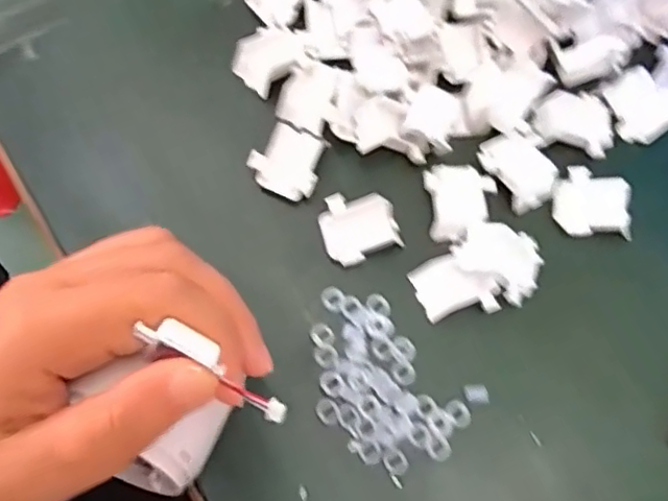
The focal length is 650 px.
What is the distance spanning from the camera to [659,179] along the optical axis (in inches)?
11.81

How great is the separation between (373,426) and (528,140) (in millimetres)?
149

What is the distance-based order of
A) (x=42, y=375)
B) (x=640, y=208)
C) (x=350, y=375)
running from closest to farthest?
(x=42, y=375) < (x=350, y=375) < (x=640, y=208)

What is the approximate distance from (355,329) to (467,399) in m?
0.054

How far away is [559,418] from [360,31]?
19.4 cm

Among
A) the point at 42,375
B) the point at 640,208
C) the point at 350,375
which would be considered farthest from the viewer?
the point at 640,208

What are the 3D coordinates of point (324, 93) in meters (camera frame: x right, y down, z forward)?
(-0.005, -0.072, 0.295)

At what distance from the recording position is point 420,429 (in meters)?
0.264

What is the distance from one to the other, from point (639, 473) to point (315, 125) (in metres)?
0.201

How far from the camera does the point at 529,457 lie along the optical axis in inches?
10.46

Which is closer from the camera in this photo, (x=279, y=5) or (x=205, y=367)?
(x=205, y=367)

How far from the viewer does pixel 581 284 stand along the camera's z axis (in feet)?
0.936

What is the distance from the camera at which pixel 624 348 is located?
0.915 ft

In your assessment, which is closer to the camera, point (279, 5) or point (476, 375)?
point (476, 375)

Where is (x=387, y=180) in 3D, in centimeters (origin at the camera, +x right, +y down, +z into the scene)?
(2.5, -3.2, 29.7)

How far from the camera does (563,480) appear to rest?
0.866 feet

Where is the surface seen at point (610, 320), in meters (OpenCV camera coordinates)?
(0.120, 0.031, 0.282)

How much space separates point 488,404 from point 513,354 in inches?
0.94

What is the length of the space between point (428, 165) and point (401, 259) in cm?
4.6

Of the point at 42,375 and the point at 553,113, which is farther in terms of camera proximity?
the point at 553,113

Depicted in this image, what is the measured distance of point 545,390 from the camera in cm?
27.3

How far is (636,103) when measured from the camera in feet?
1.004

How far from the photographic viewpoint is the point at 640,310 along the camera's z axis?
0.285m
